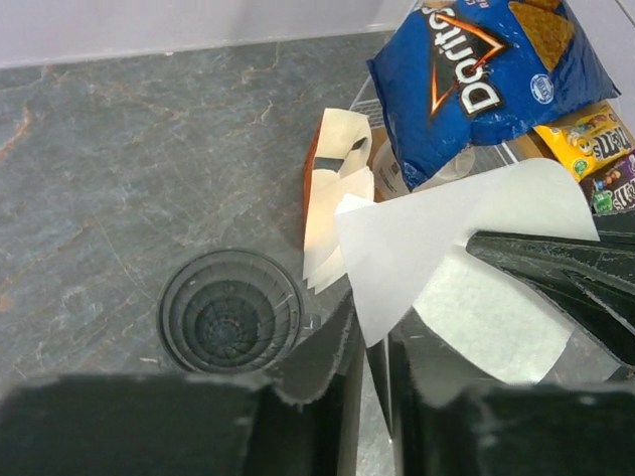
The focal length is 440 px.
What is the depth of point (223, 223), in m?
0.524
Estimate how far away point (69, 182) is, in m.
0.471
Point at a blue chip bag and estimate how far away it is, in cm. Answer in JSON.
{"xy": [487, 67], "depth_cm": 40.5}
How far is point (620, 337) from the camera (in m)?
0.157
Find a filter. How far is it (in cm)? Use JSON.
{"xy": [229, 311], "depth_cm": 37.8}
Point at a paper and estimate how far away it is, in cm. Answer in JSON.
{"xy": [522, 198], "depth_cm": 14.7}
